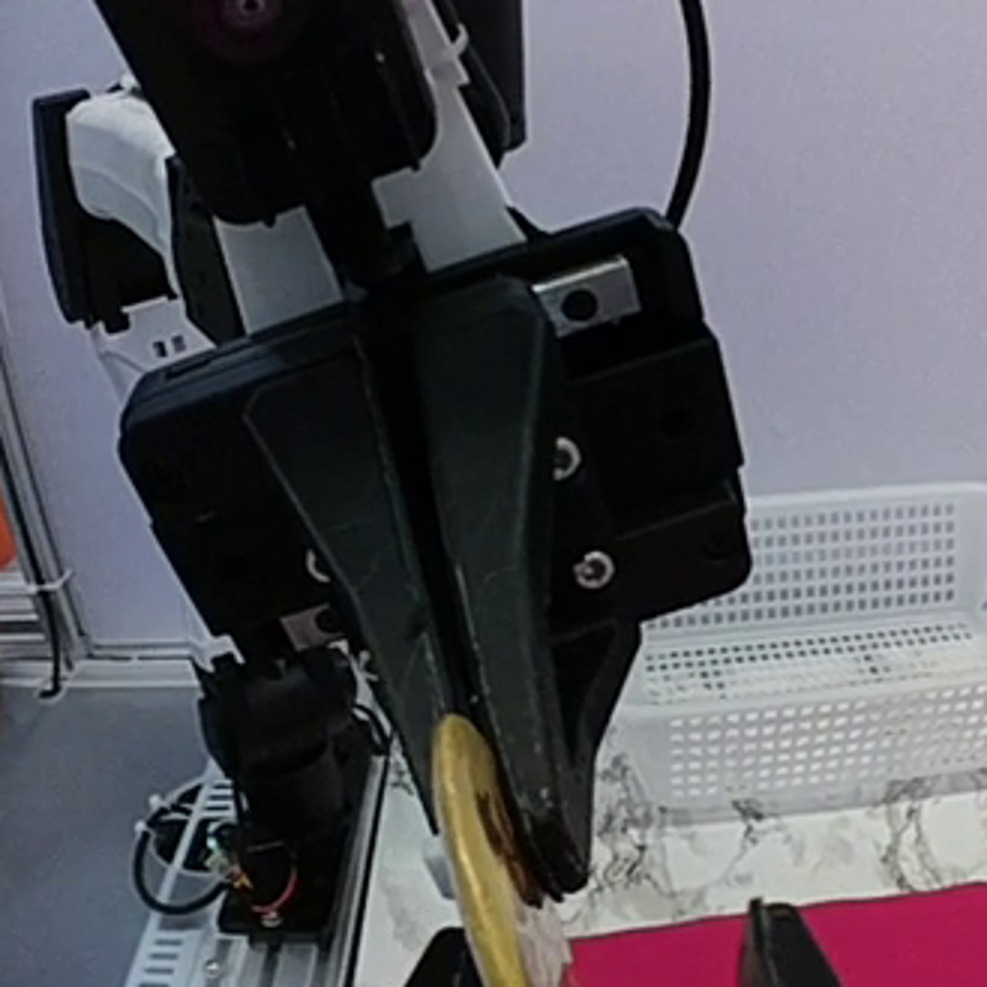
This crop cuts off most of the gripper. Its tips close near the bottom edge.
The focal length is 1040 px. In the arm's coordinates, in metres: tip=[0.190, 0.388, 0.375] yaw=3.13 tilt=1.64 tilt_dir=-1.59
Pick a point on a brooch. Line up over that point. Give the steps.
Brooch: pixel (514, 934)
Going straight down, the gripper lands: below the image
Error right in the image ≈ -0.007 m
Error up in the image ≈ -0.006 m, ignoring height (the point only appears above the landing spot because of the viewpoint)
Image right, in the arm's axes = (cos(yaw), sin(yaw)) = (cos(3.13), sin(3.13)) = (-1.000, 0.012)
Image up, in the arm's axes = (-sin(yaw), cos(yaw)) = (-0.012, -1.000)
Move = error right × image right + error up × image up = -0.007 × (-1.000, 0.012) + (-0.006) × (-0.012, -1.000) = (0.007, 0.006) m
Goal = tip + move = (0.190, 0.388) + (0.007, 0.006) = (0.197, 0.394) m
Distance to move = √(0.007² + 0.006²) = 0.009 m
Already lined up (within 0.02 m)? 0.009 < 0.02, so yes
